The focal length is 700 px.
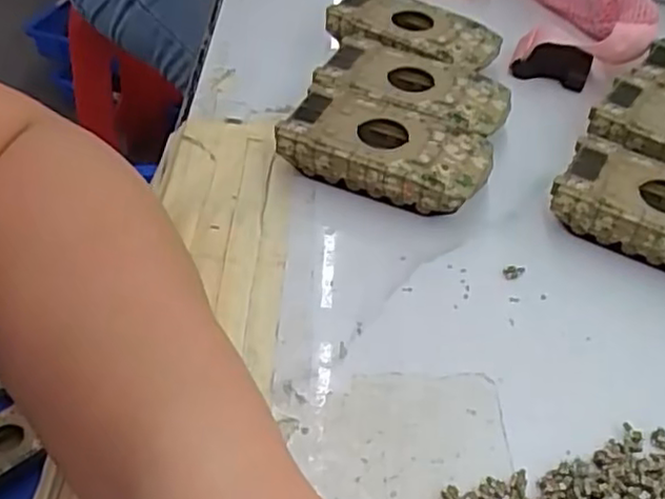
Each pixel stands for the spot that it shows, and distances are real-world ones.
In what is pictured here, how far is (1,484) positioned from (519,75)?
456 mm

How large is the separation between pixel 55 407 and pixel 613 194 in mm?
242

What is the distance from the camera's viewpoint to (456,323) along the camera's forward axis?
287 millimetres

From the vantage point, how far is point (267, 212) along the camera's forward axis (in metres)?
0.33

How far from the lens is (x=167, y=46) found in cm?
92.7

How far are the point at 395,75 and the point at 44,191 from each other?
0.20 metres

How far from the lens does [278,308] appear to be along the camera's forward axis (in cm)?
28.9

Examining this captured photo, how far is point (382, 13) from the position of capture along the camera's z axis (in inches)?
16.38

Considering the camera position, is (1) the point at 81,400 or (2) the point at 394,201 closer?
(1) the point at 81,400

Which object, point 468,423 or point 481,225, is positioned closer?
point 468,423

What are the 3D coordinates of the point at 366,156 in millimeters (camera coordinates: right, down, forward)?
(16, -42, 321)

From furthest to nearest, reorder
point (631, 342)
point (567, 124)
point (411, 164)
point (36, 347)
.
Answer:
1. point (567, 124)
2. point (411, 164)
3. point (631, 342)
4. point (36, 347)

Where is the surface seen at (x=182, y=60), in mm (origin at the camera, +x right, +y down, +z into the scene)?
(-195, -246, 927)

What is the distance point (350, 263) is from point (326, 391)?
0.07 meters

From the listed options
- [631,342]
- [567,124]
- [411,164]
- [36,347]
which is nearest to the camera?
[36,347]

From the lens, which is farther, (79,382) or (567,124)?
(567,124)

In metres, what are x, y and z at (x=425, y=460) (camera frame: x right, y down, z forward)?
(0.033, 0.074, 0.242)

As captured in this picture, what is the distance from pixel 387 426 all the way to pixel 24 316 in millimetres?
127

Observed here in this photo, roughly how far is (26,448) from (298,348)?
35.3cm

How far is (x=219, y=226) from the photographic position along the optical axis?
0.31 metres

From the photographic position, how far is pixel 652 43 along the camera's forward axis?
40.3 centimetres

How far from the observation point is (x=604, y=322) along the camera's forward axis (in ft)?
0.95

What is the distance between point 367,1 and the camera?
0.41 meters
